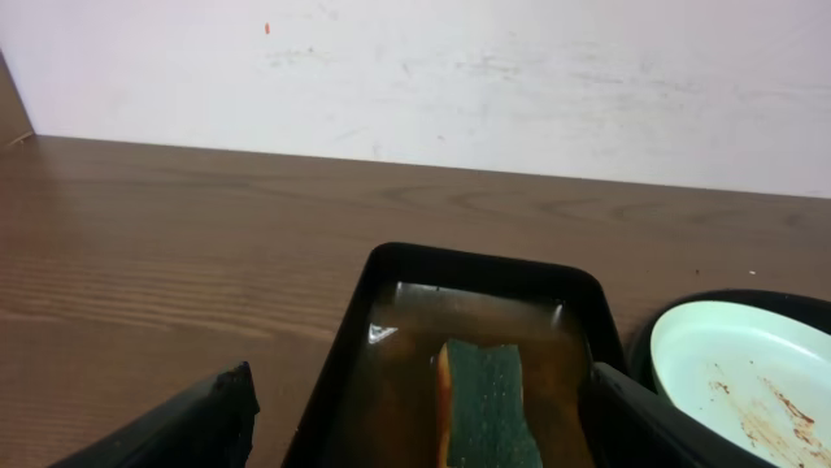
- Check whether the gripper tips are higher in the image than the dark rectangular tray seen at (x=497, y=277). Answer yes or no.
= No
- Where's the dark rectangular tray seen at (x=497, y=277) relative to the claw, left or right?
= right
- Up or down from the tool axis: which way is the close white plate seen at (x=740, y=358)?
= down
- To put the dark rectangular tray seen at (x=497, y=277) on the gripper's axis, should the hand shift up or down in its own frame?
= down
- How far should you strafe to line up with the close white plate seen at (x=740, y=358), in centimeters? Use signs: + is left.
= -24.8
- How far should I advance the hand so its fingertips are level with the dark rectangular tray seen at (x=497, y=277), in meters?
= 0.238
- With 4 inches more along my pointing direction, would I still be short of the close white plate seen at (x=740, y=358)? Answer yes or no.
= Yes
